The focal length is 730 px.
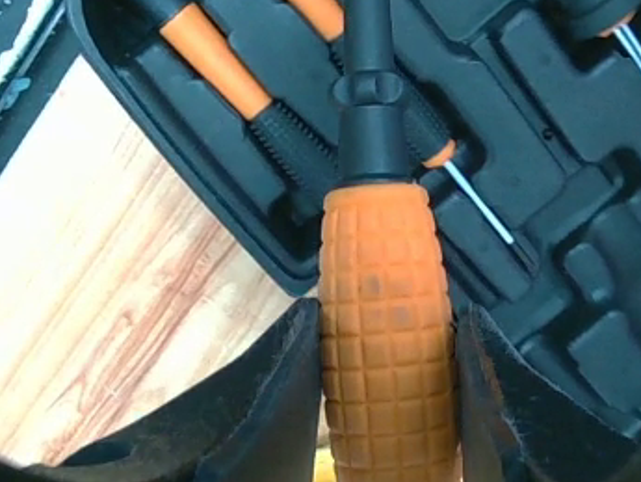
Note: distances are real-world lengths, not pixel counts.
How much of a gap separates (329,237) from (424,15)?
86 mm

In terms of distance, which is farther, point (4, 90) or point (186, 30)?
point (4, 90)

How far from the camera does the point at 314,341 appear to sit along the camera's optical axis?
0.430ft

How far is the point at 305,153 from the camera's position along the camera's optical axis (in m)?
0.201

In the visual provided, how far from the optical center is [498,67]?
0.199 m

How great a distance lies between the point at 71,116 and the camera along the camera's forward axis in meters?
0.220

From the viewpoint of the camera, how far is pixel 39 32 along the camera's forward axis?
21.2cm

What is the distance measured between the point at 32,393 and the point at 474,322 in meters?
0.176

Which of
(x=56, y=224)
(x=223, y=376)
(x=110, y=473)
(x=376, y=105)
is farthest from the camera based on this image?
(x=56, y=224)

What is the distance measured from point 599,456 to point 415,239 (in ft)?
0.229

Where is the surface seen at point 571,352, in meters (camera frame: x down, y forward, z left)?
(0.037, 0.231, -0.083)

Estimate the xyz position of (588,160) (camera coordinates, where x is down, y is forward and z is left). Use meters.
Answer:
(-0.024, 0.207, -0.080)

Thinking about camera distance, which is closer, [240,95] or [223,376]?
[223,376]

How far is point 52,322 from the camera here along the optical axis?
24.2 cm

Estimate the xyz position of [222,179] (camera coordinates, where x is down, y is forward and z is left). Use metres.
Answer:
(-0.017, 0.200, 0.026)

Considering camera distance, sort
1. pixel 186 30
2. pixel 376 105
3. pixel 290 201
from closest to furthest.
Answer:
pixel 376 105, pixel 186 30, pixel 290 201

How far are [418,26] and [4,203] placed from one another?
0.133 metres

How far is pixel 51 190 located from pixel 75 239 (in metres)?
0.016

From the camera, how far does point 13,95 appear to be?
21.8 centimetres

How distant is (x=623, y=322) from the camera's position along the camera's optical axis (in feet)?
0.749

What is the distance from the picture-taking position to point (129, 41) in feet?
0.627

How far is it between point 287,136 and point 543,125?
7.5cm
